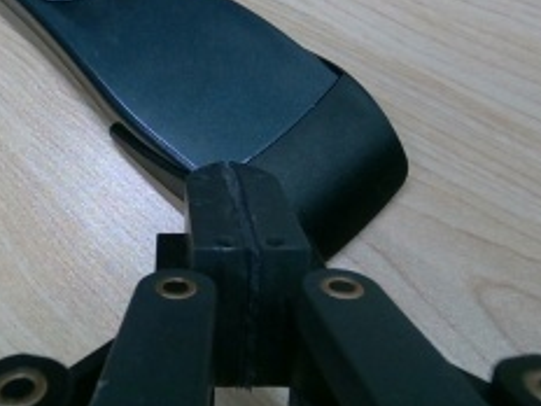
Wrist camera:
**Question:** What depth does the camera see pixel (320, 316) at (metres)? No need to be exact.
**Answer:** The depth is 0.07 metres.

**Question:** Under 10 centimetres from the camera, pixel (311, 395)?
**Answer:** Yep.

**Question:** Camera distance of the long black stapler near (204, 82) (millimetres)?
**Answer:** Maybe 126 millimetres.

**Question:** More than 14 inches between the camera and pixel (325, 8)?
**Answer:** Nope.

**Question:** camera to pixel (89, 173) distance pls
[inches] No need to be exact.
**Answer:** The camera is 5 inches from pixel (89, 173).

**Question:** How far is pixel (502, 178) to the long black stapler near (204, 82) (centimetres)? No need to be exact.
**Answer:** About 8 centimetres apart.

